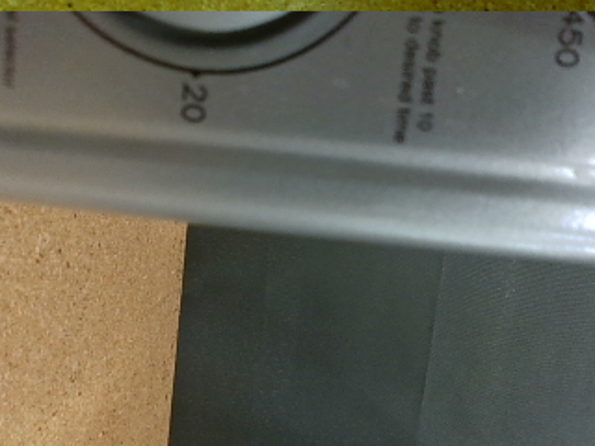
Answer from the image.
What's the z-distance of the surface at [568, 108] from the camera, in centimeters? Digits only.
6.4

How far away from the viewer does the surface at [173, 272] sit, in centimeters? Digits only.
41.8

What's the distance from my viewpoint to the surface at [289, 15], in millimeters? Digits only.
63

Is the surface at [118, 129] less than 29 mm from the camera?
no

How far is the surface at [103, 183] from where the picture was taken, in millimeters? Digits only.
66

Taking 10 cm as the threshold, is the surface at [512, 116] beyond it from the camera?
no

